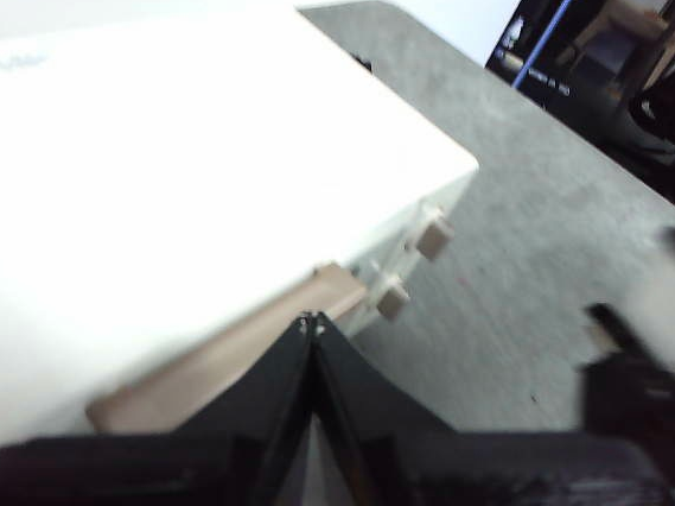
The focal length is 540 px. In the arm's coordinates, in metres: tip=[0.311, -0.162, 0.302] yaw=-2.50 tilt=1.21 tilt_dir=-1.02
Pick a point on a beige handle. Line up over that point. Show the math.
Beige handle: at (177, 390)
Where the gripper would land: (250, 501)
Offset right in the picture ≈ -0.031 m
Offset up in the picture ≈ 0.039 m
Picture right, in the arm's axes = (cos(yaw), sin(yaw)) = (cos(-2.50), sin(-2.50)) = (-0.801, -0.598)
Picture up, in the arm's axes = (-sin(yaw), cos(yaw)) = (0.598, -0.801)
Move = offset right × picture right + offset up × picture up = -0.031 × (-0.801, -0.598) + 0.039 × (0.598, -0.801) = (0.048, -0.013) m
New position = tip + move = (0.311, -0.162) + (0.048, -0.013) = (0.359, -0.175) m
Distance to move = √(0.048² + (-0.013)²) = 0.050 m
Lined up already (within 0.02 m)? 0.050 ≥ 0.02, so no
